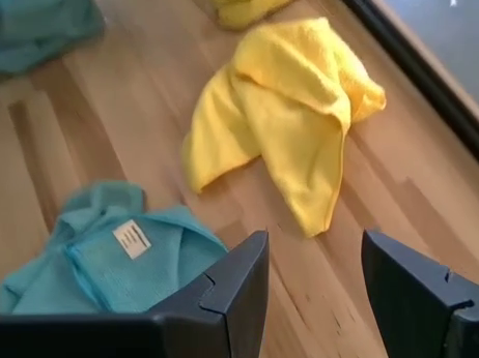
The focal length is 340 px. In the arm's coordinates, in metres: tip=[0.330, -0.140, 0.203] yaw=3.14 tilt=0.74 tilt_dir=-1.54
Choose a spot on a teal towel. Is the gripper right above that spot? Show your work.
Teal towel: at (8, 32)
Where the gripper would land: (309, 292)
Error right in the picture ≈ -0.306 m
Error up in the picture ≈ 0.253 m
Picture right, in the arm's axes = (cos(yaw), sin(yaw)) = (cos(3.14), sin(3.14)) = (-1.000, 0.002)
Picture up, in the arm's axes = (-sin(yaw), cos(yaw)) = (-0.002, -1.000)
Move = error right × picture right + error up × picture up = -0.306 × (-1.000, 0.002) + 0.253 × (-0.002, -1.000) = (0.305, -0.254) m
Target = tip + move = (0.330, -0.140) + (0.305, -0.254) = (0.635, -0.394) m
Length of the move = √(0.305² + (-0.254)²) = 0.397 m
Lined up (within 0.02 m)? 0.397 ≥ 0.02, so no
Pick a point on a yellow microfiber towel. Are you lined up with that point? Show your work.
Yellow microfiber towel: at (283, 101)
Where the gripper would land: (309, 292)
Error right in the picture ≈ -0.023 m
Error up in the picture ≈ 0.186 m
Picture right, in the arm's axes = (cos(yaw), sin(yaw)) = (cos(3.14), sin(3.14)) = (-1.000, 0.002)
Picture up, in the arm's axes = (-sin(yaw), cos(yaw)) = (-0.002, -1.000)
Move = error right × picture right + error up × picture up = -0.023 × (-1.000, 0.002) + 0.186 × (-0.002, -1.000) = (0.023, -0.186) m
Target = tip + move = (0.330, -0.140) + (0.023, -0.186) = (0.353, -0.326) m
Length of the move = √(0.023² + (-0.186)²) = 0.187 m
Lined up (within 0.02 m)? 0.187 ≥ 0.02, so no
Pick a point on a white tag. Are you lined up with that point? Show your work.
White tag: at (131, 237)
Where the gripper would land: (309, 292)
Error right in the picture ≈ -0.159 m
Error up in the picture ≈ 0.045 m
Picture right, in the arm's axes = (cos(yaw), sin(yaw)) = (cos(3.14), sin(3.14)) = (-1.000, 0.002)
Picture up, in the arm's axes = (-sin(yaw), cos(yaw)) = (-0.002, -1.000)
Move = error right × picture right + error up × picture up = -0.159 × (-1.000, 0.002) + 0.045 × (-0.002, -1.000) = (0.159, -0.045) m
Target = tip + move = (0.330, -0.140) + (0.159, -0.045) = (0.489, -0.185) m
Length of the move = √(0.159² + (-0.045)²) = 0.165 m
Lined up (within 0.02 m)? 0.165 ≥ 0.02, so no
